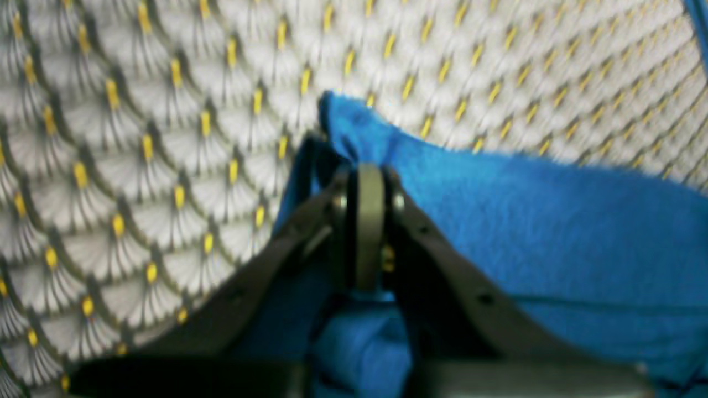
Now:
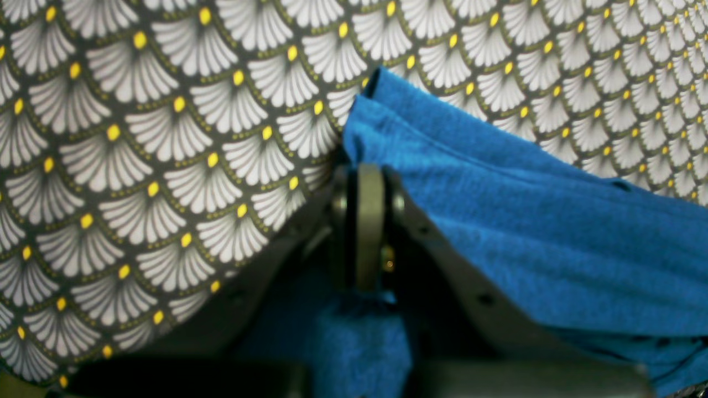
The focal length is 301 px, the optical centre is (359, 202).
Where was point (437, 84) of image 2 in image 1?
hidden
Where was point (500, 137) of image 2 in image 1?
hidden
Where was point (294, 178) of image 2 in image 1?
hidden
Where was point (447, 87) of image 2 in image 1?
hidden
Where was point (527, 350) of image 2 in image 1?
on the gripper
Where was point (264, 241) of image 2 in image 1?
hidden
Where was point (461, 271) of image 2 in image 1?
on the gripper
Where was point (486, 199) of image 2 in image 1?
hidden
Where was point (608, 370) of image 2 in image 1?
on the gripper
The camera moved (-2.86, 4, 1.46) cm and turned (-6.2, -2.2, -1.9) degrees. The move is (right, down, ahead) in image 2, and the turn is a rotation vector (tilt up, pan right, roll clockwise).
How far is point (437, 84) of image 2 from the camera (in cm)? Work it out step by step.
Same point in image 1: hidden, so can't triangulate
Estimated depth ≈ 16.7 cm
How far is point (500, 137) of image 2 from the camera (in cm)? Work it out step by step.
Same point in image 1: hidden, so can't triangulate
Estimated depth ≈ 16.8 cm
